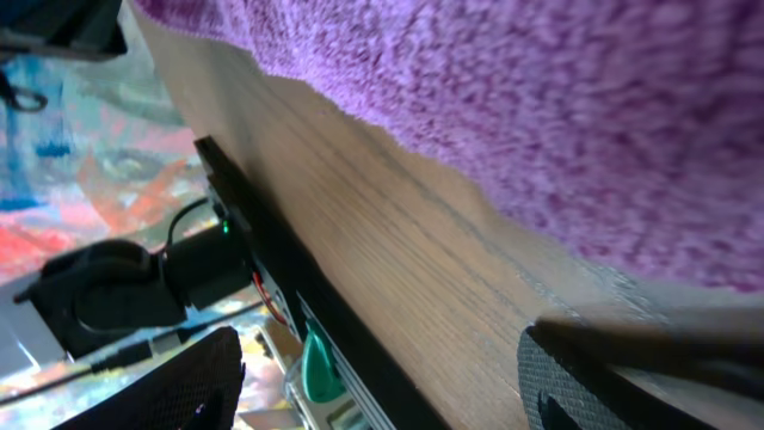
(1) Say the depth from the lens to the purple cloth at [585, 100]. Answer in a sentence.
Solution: The distance between the lens and the purple cloth is 5.3cm.
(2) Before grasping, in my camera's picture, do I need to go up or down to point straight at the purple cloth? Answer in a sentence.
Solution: To point straight at the purple cloth, the robot's hand shifts in its camera picture up.
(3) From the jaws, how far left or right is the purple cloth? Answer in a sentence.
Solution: The lateral offset of the purple cloth from the gripper fingertips is 2.9cm to the right.
